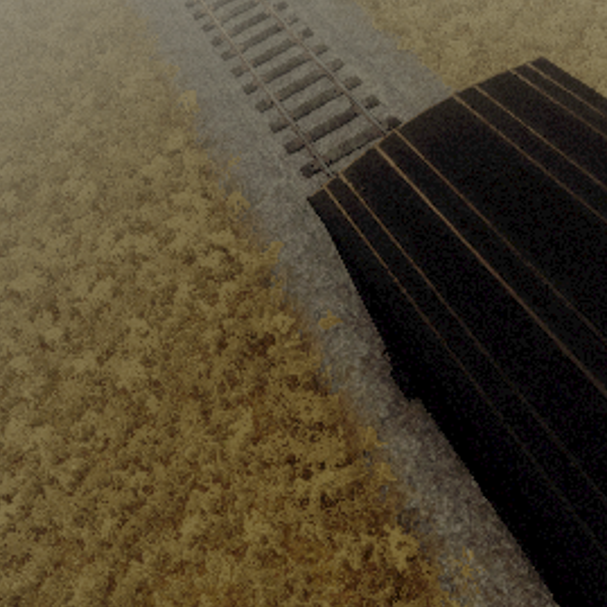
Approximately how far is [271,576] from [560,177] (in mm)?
7847

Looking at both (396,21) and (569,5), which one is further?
(396,21)

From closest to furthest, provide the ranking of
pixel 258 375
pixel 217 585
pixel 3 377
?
pixel 217 585, pixel 258 375, pixel 3 377

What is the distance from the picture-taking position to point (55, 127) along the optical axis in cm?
2148

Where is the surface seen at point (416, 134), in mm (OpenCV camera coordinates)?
(1324, -2022, 8241)

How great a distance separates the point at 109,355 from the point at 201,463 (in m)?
3.70

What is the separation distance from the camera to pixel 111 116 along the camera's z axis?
20.3m

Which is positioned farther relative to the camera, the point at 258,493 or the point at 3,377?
the point at 3,377

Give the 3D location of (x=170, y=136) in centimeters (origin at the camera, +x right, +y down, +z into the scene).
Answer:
(-349, -445, 1844)

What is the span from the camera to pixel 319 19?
63.4 ft

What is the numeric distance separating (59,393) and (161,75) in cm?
1034

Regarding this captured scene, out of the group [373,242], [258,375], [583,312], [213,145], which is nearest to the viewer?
[583,312]

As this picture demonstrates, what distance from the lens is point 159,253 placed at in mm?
16592

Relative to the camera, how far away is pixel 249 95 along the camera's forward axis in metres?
18.2

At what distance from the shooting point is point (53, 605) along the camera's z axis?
12896 millimetres

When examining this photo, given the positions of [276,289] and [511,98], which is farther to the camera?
[276,289]

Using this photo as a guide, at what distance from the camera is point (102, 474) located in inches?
543

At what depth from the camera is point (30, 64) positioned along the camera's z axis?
24.1m

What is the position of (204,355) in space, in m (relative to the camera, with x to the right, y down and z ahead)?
(-1.98, 0.88, 15.00)

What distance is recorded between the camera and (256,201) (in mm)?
16140

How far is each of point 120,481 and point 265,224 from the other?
5.66 m

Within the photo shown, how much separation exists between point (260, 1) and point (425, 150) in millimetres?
14833

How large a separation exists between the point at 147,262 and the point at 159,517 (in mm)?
5535
